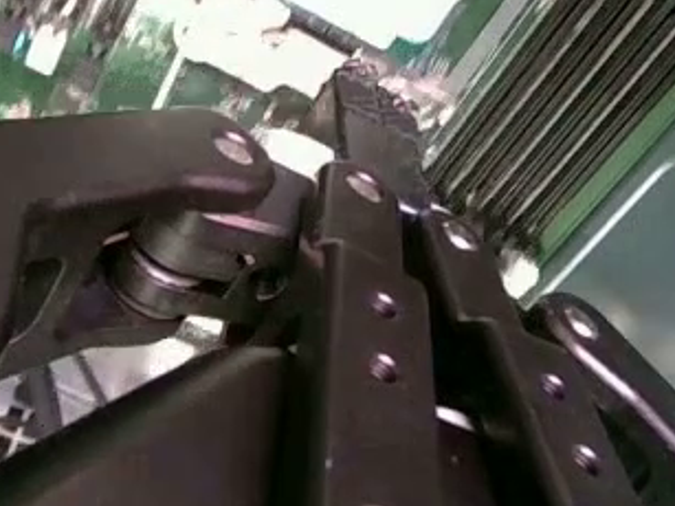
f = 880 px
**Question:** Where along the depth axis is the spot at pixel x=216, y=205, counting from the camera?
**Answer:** around 11 centimetres

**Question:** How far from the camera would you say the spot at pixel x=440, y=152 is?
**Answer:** around 23 centimetres

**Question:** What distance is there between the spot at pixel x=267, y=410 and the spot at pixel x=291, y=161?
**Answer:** around 6 centimetres

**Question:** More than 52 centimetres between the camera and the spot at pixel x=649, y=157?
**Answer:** no

